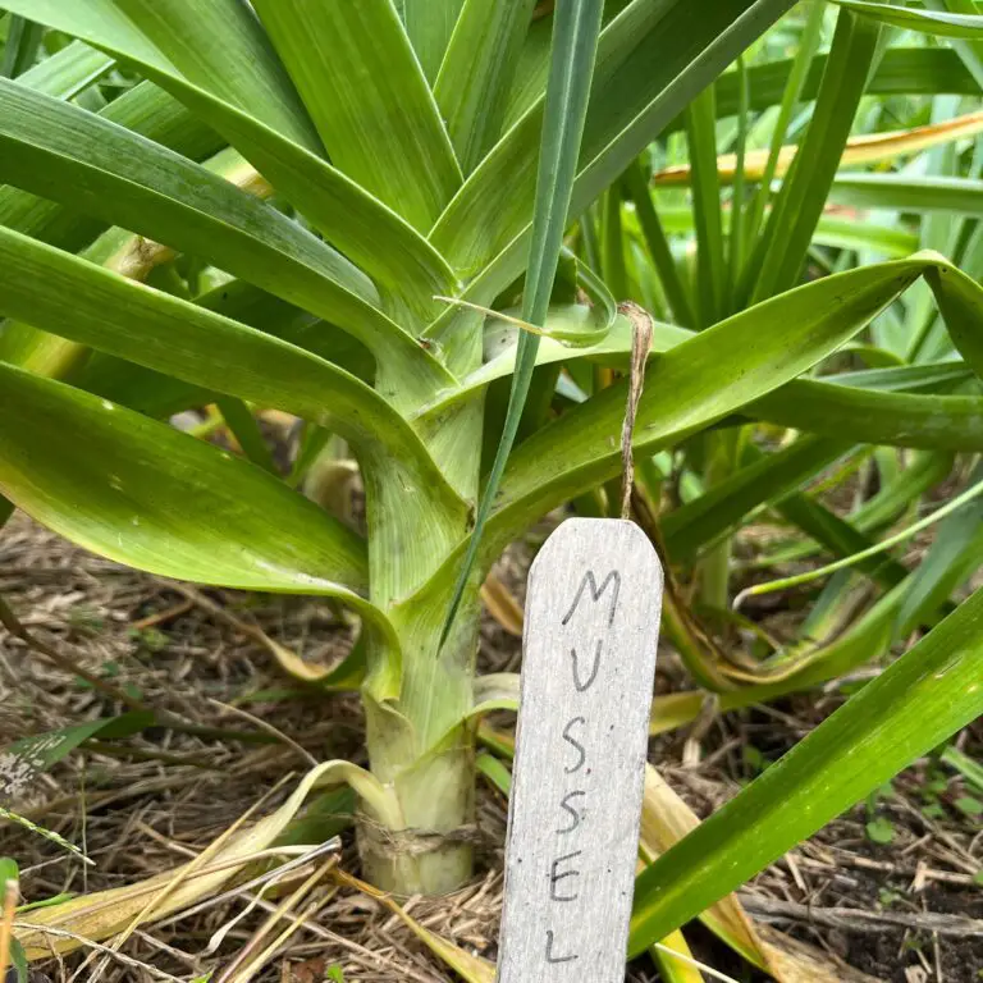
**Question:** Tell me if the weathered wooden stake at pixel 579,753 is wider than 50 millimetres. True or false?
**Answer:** false

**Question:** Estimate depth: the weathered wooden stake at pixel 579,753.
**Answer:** ~44.4 centimetres

